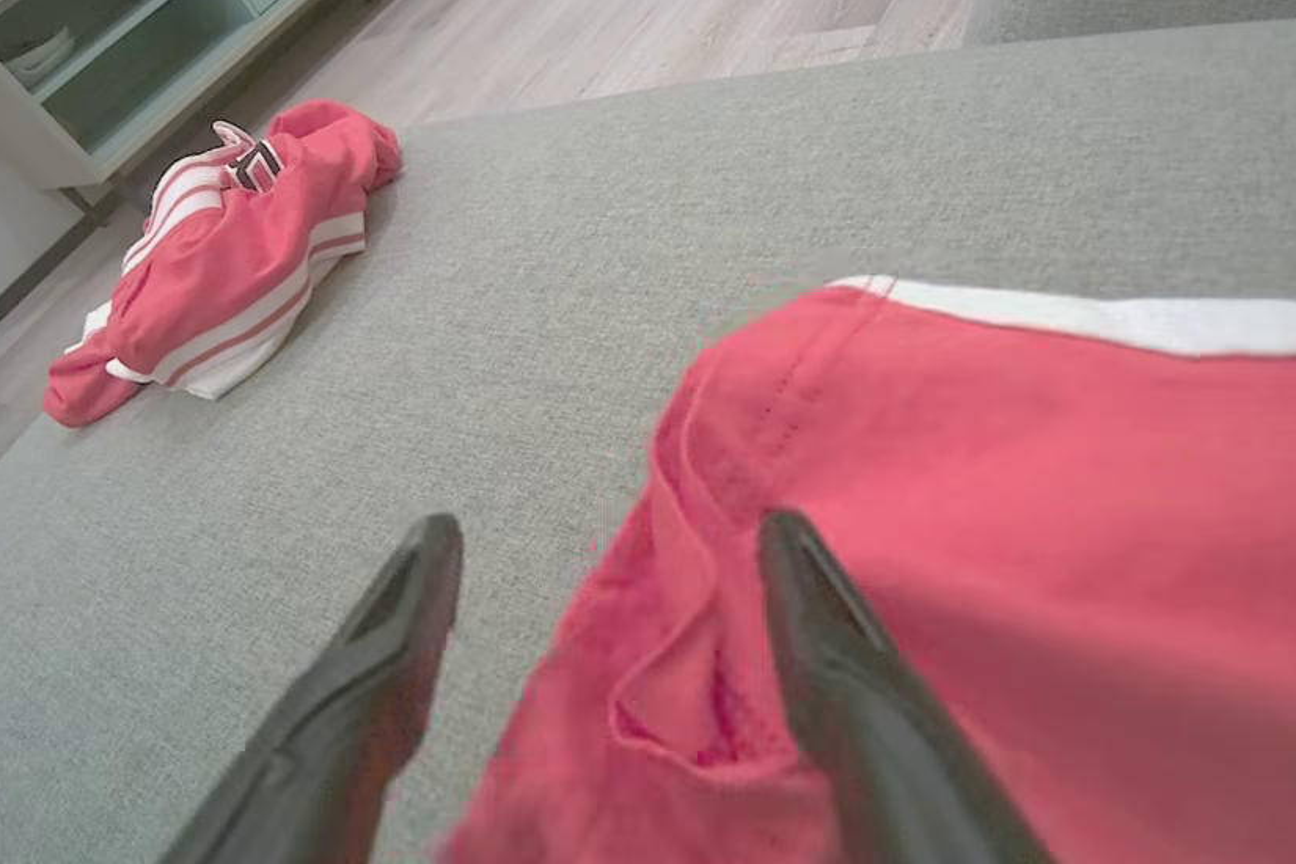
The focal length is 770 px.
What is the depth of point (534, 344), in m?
0.257
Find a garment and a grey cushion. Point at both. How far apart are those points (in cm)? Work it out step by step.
Garment: pixel (258, 205), depth ≈ 33.4 cm
Grey cushion: pixel (1277, 157), depth ≈ 18.5 cm
Difference in the image plane ≈ 31.8 cm
Depth difference = 33.4 - 18.5 = 14.9 cm
Total distance = sqrt(difference in the image plane^2 + depth difference^2) = sqrt(31.8^2 + 14.9^2) = 35.1 cm
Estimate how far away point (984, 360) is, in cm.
13.4
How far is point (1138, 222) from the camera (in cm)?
18.7
